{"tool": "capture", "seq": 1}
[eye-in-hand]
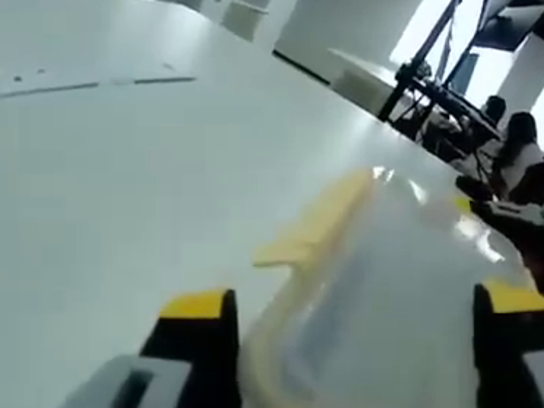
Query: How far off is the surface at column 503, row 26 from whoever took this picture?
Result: 1.095 meters
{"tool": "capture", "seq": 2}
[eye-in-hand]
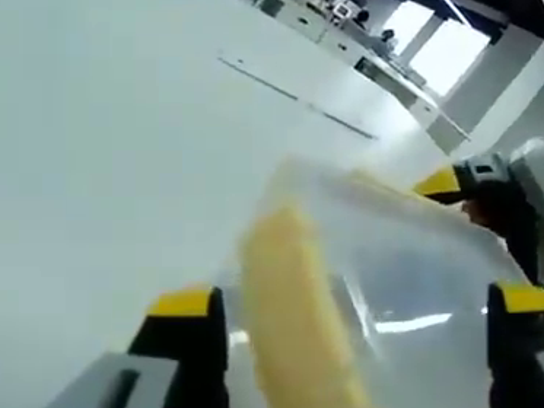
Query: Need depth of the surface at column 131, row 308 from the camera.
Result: 0.123 meters
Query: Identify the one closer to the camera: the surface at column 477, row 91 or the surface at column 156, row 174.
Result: the surface at column 156, row 174
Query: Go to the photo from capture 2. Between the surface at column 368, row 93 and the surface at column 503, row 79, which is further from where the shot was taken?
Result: the surface at column 503, row 79
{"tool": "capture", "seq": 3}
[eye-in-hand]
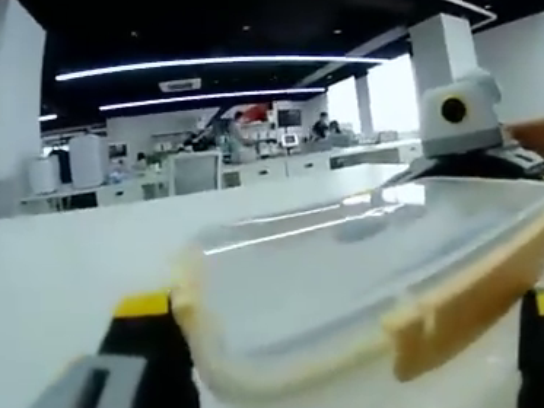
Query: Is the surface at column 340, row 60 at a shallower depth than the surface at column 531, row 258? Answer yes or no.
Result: no
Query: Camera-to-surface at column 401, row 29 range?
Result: 4.208 meters
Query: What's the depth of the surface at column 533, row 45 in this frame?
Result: 3.067 meters
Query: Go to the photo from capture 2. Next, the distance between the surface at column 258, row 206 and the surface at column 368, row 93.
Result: 0.748 meters
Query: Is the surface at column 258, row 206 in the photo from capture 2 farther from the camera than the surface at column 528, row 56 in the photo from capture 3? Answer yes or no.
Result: no
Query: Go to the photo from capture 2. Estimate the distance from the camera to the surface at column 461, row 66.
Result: 4.353 meters
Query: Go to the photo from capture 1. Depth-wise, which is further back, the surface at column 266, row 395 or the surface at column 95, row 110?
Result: the surface at column 95, row 110
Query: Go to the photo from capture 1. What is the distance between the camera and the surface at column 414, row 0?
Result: 3.608 meters
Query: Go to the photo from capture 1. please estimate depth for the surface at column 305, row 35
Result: 4.621 meters
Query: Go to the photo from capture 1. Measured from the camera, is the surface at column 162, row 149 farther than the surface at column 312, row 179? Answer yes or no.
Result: no
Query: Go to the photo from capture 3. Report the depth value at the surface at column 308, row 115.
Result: 5.839 meters
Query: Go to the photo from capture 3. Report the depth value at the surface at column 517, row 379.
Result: 0.095 meters
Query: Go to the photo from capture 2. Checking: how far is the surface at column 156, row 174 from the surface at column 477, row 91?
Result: 4.813 meters
